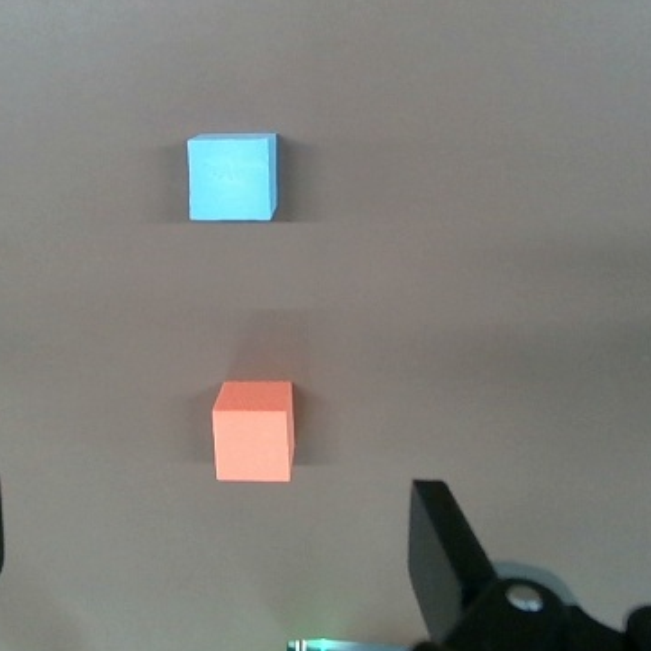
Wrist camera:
The depth of the orange block is five hundred sixty-two millimetres.
Laterally, the orange block lies away from the gripper tips by nine millimetres right.
